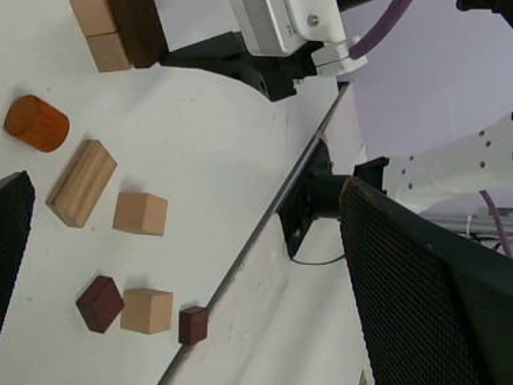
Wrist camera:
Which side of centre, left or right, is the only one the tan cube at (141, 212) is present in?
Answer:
left
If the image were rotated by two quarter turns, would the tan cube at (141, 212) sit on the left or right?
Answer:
right
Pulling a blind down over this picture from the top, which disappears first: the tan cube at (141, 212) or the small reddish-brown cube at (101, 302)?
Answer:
the tan cube
